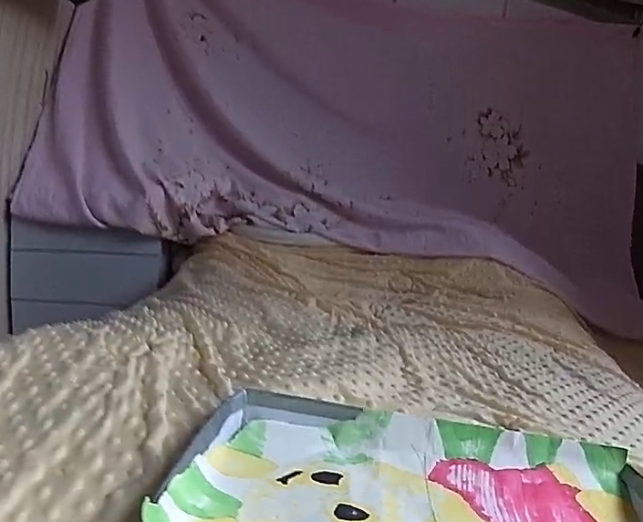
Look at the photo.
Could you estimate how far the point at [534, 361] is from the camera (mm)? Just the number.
792
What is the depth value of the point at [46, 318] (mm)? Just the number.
1305
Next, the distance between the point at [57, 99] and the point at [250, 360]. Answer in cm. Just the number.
111.3
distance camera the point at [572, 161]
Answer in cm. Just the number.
158.9
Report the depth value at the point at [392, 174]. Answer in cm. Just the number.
151.8
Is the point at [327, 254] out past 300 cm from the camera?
no
